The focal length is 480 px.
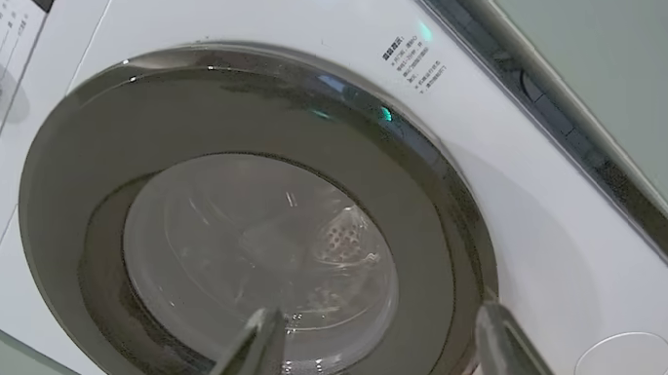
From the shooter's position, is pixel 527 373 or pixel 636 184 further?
pixel 636 184

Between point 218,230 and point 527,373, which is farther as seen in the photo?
point 218,230

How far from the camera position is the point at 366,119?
1.246 ft

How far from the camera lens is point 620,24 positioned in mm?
374

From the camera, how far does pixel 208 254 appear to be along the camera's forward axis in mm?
539

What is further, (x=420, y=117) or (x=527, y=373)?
(x=420, y=117)

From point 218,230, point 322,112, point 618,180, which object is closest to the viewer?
point 322,112

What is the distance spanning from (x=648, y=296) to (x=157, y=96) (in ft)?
1.689

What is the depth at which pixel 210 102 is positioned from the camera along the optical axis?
404 mm

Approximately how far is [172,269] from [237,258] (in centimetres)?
7.6

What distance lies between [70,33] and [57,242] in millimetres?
202

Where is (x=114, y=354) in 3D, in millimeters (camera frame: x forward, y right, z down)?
(549, -252, 192)

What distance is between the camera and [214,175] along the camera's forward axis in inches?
19.03

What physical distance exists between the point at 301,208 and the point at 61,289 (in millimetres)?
267

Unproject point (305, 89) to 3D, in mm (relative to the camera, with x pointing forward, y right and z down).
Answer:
(378, -21, -73)

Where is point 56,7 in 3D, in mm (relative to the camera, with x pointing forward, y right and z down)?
(423, -226, -146)

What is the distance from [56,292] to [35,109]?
0.622 feet

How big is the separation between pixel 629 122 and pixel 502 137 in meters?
0.112

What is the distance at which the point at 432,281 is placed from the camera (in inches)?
17.72

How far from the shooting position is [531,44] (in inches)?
15.30

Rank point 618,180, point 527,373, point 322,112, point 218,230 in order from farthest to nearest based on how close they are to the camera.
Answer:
point 218,230 > point 618,180 > point 322,112 > point 527,373

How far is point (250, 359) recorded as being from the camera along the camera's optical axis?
0.280 ft

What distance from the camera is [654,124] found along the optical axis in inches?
15.82
